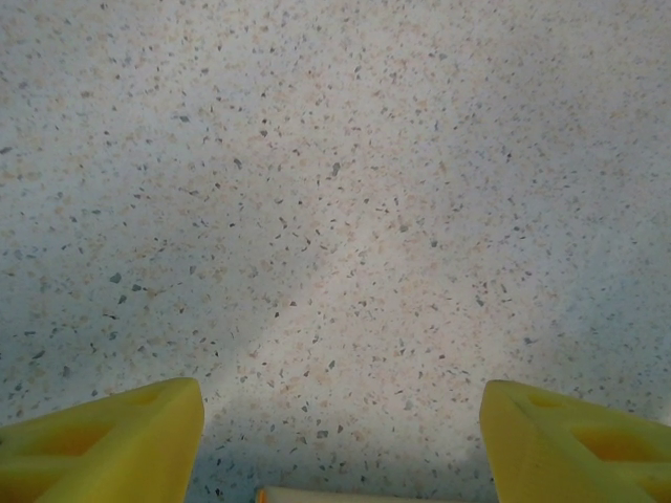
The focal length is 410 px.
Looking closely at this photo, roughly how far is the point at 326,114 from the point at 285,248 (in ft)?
0.243

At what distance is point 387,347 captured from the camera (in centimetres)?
18.5

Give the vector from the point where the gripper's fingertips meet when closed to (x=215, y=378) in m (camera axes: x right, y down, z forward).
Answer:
(-0.050, 0.017, 0.071)

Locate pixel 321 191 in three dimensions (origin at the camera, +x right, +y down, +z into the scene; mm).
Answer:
(-7, -29, 196)

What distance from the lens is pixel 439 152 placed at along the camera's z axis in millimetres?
219

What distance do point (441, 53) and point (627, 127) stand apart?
0.133m

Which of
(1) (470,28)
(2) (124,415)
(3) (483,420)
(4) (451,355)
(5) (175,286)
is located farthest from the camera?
(1) (470,28)

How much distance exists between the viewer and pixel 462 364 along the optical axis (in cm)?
19.2

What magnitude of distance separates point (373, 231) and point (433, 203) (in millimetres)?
37

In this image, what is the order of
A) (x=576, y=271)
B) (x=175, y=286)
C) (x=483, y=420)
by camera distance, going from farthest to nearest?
(x=576, y=271) → (x=175, y=286) → (x=483, y=420)

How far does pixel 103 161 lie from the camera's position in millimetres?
174

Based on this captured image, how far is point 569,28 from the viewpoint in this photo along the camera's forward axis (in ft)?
0.884

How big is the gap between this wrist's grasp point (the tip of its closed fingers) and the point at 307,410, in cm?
8.5

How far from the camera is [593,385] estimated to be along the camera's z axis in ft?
0.678

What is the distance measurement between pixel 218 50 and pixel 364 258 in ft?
0.412

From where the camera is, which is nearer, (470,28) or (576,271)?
(576,271)

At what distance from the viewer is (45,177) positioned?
16.7 centimetres

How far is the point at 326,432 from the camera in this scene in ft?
0.556

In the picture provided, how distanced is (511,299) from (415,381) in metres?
0.067

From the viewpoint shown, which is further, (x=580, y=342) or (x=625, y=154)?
(x=625, y=154)

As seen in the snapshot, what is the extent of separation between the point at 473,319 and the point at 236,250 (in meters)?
0.117

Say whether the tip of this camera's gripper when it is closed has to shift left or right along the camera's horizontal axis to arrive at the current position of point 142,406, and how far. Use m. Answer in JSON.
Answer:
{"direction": "left", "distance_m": 0.037}

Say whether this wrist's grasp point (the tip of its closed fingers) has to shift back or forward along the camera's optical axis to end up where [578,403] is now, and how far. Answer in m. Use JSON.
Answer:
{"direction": "back", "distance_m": 0.017}

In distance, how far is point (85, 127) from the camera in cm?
17.6

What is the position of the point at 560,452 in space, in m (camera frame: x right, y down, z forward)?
(0.034, 0.031, 0.062)

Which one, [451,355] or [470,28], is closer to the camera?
[451,355]

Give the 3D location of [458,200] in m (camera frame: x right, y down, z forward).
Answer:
(0.065, -0.026, 0.214)
